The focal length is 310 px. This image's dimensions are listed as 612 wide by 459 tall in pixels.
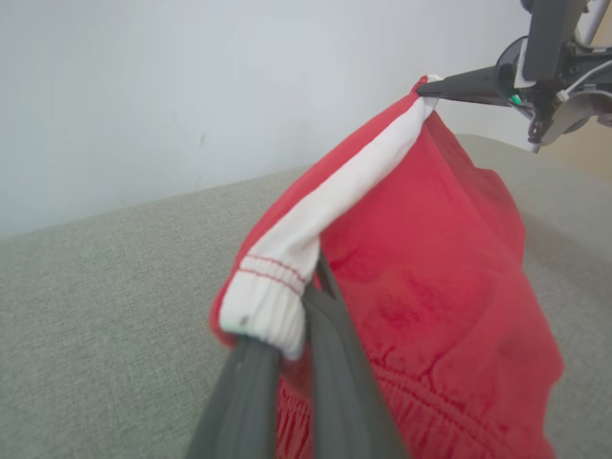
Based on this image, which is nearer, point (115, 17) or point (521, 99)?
point (521, 99)

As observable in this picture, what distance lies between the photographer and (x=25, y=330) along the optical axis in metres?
0.152

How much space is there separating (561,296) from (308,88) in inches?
17.11

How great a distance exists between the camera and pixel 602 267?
0.281 meters

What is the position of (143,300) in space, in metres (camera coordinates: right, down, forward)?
(-0.099, 0.043, 0.180)

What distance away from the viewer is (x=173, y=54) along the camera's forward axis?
1.229 feet

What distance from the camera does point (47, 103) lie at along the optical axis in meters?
0.322

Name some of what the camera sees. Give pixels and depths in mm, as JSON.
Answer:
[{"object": "pale wall", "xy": [75, 95], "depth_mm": 334}]

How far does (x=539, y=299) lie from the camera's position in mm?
231

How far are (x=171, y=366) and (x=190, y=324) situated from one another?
27 mm

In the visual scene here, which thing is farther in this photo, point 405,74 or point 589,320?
point 405,74

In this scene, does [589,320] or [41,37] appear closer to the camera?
[589,320]

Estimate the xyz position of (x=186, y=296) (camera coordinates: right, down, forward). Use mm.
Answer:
(-74, 42, 187)

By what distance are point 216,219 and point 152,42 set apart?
0.251m

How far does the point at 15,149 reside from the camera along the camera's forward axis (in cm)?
32.2

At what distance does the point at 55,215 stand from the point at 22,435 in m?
0.349

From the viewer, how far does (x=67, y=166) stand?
1.178ft

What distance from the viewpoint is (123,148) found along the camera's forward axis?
0.388 m
